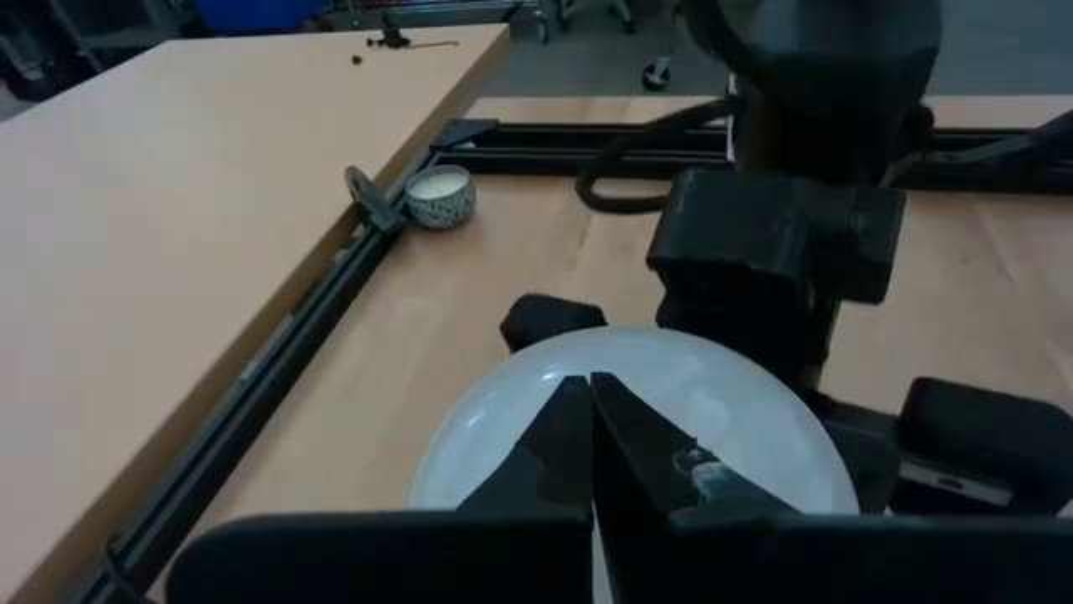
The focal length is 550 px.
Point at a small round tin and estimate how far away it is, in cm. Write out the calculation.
Position in the image: (440, 198)
Edge pixels: (404, 197), (475, 197)
Span in the image = 475 − 404 = 71 px
Actual span ≈ 5.5 cm
Depth = focal length × actual span / span in the image = 550 × 5.5 / 71 = 42.6 cm
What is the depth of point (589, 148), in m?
0.47
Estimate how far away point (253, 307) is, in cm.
38.0
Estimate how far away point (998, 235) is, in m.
0.35
